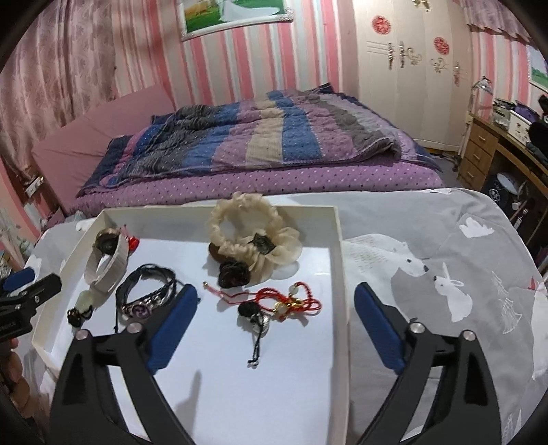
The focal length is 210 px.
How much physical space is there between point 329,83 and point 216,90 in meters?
1.394

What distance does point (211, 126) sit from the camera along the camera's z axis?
4.331 feet

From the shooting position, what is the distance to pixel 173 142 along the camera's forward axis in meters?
1.190

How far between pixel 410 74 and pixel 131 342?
252.0cm

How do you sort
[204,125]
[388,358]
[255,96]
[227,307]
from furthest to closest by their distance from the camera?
[255,96] > [204,125] > [227,307] > [388,358]

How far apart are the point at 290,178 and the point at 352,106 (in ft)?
3.924

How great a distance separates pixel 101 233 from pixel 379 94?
7.586 feet

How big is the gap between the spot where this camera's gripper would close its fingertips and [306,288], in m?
0.056

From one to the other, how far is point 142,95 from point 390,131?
2.440 metres

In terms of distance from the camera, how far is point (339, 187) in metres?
0.792

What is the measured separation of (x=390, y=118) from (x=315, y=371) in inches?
93.69

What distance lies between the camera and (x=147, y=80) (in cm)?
179.9

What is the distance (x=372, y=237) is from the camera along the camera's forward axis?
206 millimetres

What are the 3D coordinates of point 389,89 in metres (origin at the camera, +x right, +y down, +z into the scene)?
(1.160, -1.363, 1.559)

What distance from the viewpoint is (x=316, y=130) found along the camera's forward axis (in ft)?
3.314

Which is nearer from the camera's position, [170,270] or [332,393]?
[332,393]

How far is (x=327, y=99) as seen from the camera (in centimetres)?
171.5

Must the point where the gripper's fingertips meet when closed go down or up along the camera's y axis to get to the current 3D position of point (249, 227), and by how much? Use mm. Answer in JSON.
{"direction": "up", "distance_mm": 34}

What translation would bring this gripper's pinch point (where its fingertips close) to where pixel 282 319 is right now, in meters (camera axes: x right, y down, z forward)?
(0.005, 0.039, 0.029)

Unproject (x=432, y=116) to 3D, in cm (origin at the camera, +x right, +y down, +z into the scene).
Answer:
(179.5, -123.1, 164.7)

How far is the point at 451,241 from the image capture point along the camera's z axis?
0.184 meters

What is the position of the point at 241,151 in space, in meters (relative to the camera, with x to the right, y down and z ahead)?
(-0.148, -0.332, 0.909)

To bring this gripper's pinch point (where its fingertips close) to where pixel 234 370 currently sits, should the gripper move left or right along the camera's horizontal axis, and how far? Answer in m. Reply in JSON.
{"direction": "left", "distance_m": 0.031}

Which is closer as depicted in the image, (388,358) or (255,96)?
(388,358)

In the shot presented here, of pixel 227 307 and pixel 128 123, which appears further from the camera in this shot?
pixel 128 123

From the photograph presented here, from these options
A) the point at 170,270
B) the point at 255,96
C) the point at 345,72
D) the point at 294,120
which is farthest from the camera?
the point at 255,96

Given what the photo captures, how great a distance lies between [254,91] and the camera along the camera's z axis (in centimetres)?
221.8
